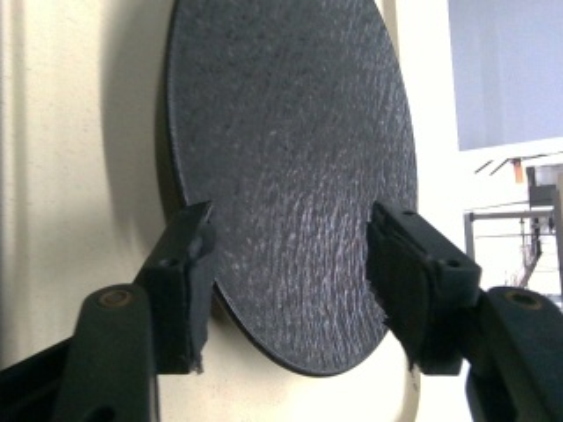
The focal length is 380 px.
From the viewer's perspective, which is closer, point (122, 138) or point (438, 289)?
point (438, 289)

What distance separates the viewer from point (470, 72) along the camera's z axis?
1.669 meters

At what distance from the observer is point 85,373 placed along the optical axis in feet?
0.164

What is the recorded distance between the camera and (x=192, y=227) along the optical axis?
8.4 cm

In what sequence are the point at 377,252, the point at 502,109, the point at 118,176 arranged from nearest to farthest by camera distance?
the point at 377,252, the point at 118,176, the point at 502,109

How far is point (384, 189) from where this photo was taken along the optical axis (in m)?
0.249

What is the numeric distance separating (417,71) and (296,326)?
12.07 inches

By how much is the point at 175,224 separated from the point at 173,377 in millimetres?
72

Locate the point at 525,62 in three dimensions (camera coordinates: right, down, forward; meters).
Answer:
(0.959, -0.588, 1.557)

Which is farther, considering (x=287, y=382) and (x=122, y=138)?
(x=287, y=382)

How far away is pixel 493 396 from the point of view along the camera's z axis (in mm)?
64

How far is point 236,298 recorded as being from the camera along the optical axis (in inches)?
5.44

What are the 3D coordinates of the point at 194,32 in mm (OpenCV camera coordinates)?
(-30, -61, 129)

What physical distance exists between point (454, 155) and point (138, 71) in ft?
1.417

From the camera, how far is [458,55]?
1663 mm

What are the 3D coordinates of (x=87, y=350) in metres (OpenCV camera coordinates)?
(-0.028, 0.020, 0.054)

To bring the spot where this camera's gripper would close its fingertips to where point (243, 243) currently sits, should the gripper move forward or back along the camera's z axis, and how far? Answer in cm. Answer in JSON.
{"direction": "forward", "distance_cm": 3.4}

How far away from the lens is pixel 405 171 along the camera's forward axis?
0.272 metres

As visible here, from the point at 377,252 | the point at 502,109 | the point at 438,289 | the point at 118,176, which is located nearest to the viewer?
the point at 438,289

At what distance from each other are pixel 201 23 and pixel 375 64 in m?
0.145

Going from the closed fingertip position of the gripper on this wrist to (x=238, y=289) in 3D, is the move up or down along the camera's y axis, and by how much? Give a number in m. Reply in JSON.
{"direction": "down", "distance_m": 0.023}

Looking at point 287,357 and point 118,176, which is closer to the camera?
point 118,176

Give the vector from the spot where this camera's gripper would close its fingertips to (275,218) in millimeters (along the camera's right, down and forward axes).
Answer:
(-5, -3, 52)

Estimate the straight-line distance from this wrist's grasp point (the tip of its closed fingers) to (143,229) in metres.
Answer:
0.050

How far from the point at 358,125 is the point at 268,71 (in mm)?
82

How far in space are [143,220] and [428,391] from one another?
0.928ft

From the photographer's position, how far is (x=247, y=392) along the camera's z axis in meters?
0.159
